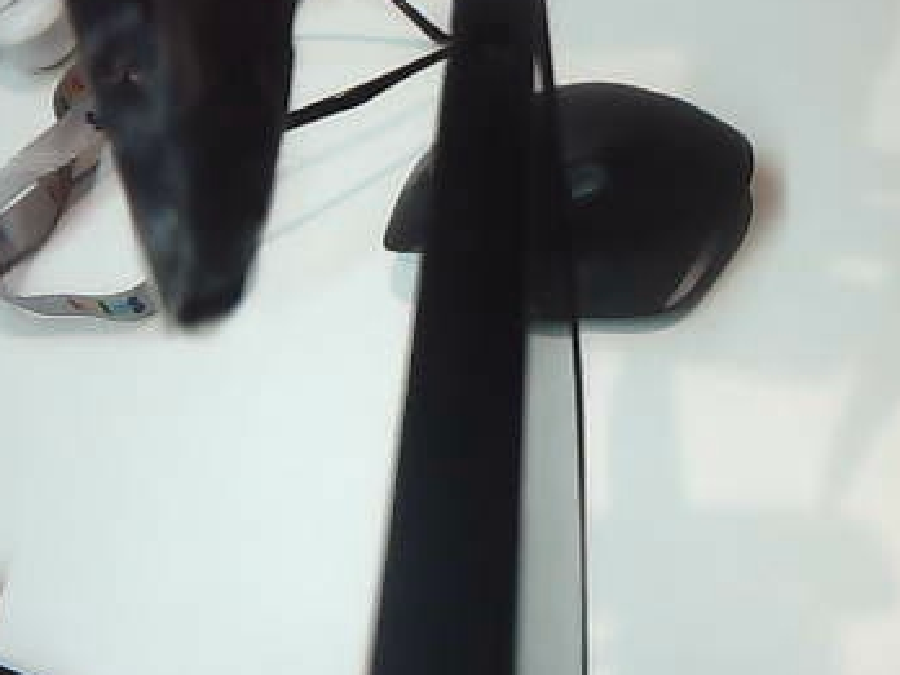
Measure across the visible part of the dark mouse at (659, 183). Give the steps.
Physical span ≈ 7.2 cm
Edge pixels: (650, 92), (673, 310)
Apparent span = √((673 - 650)² + (310 - 92)²) = 219 px
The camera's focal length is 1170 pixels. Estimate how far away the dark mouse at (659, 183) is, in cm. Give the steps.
Distance from the camera = focal length × physical span / apparent span = 1170 × 7.2 / 219 = 38.5 cm
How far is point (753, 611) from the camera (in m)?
0.318
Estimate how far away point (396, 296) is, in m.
0.402
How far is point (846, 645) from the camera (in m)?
0.308
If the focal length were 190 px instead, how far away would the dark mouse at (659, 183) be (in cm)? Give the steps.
Distance from the camera = focal length × physical span / apparent span = 190 × 7.2 / 219 = 6.2 cm
